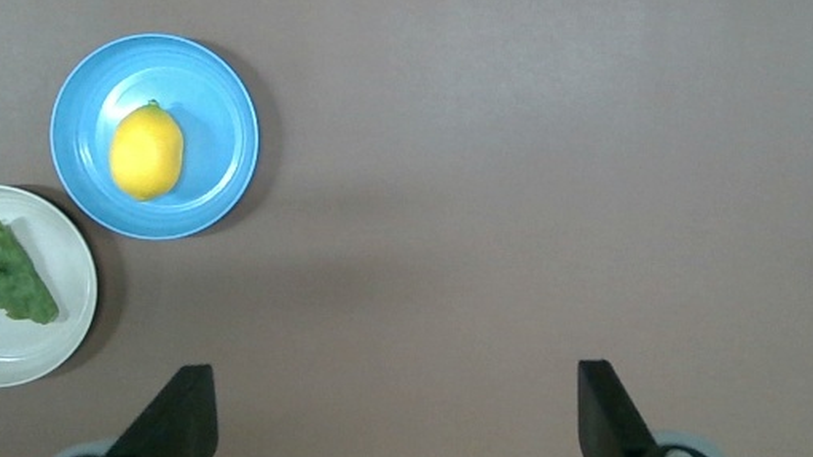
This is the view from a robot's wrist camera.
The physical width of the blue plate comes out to 8 in.
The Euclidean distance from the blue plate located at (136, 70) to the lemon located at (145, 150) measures 4 in.
